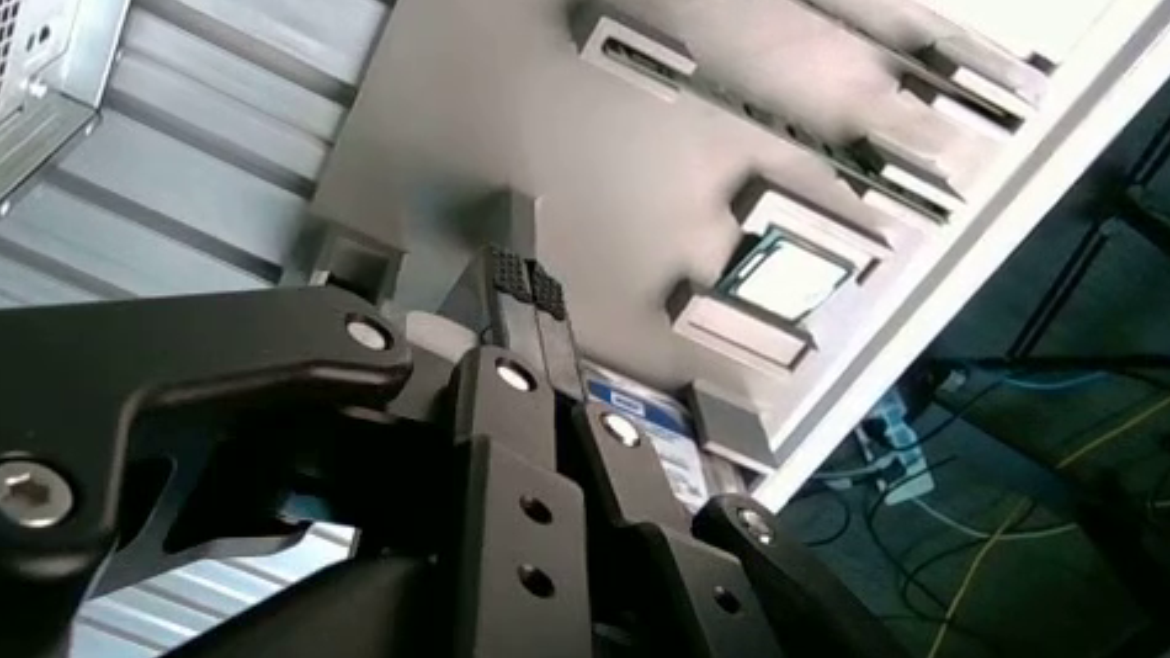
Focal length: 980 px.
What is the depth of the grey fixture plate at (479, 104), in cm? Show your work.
Actual size ≈ 21.5 cm
Opposite edges: (396, 6), (895, 281)
Size in pixels = √((895 − 396)² + (281 − 6)²) = 570 px
Depth = focal length × actual size / size in pixels = 980 × 21.5 / 570 = 37.0 cm
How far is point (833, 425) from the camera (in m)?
0.423
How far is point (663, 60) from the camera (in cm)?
31.8
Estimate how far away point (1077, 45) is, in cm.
33.3
